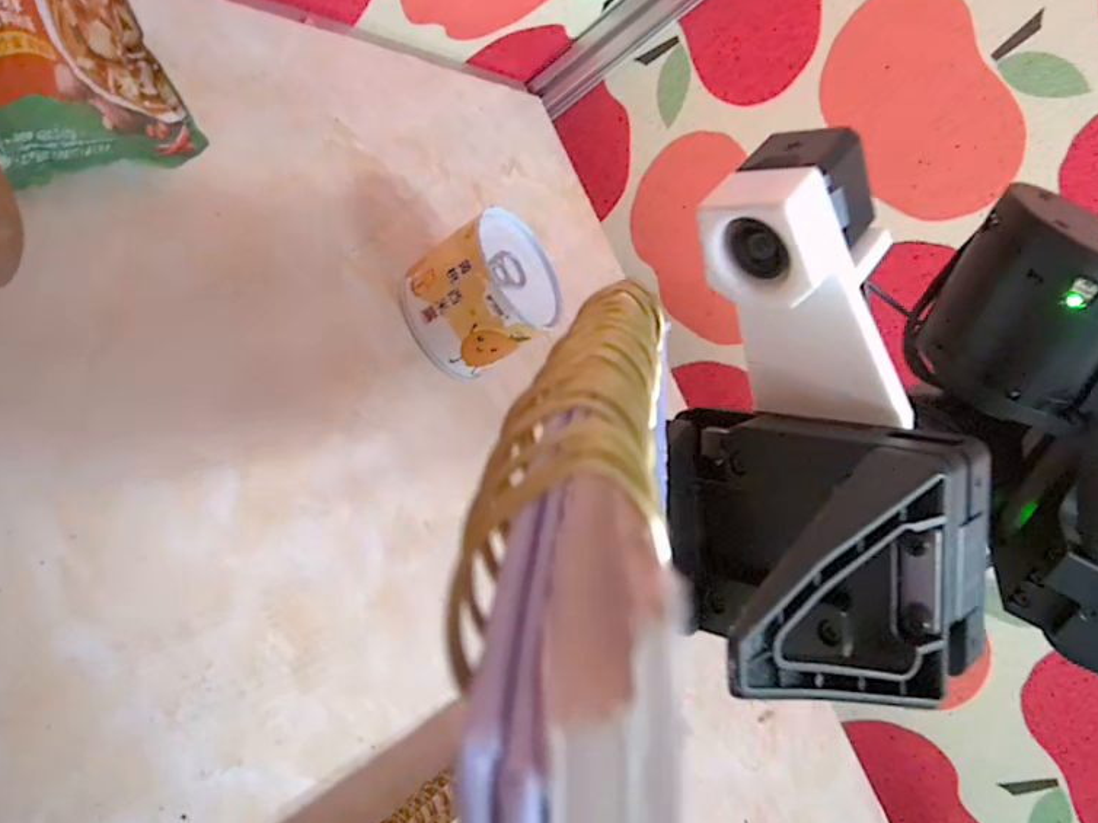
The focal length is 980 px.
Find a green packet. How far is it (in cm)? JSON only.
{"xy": [74, 101], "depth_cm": 38.7}
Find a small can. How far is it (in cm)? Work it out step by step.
Location: (482, 300)
Edge pixels: (445, 239), (515, 348)
Span in pixels = √((515 − 445)² + (348 − 239)²) = 130 px
Real span ≈ 6.8 cm
Distance = focal length × real span ÷ span in pixels = 980 × 6.8 ÷ 130 = 51.3 cm
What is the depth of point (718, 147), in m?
0.88
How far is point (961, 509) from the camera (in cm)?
24.7
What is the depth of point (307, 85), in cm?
57.8
